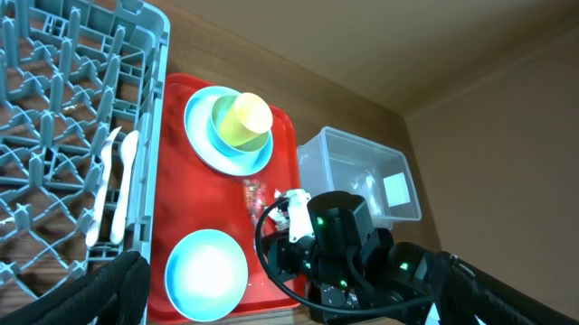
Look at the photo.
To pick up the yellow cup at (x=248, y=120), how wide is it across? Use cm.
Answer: 6.2 cm.
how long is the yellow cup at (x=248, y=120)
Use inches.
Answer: 3.9 in.
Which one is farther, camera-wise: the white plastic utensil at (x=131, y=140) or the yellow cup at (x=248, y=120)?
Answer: The yellow cup.
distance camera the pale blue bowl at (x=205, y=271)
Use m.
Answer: 0.425 m.
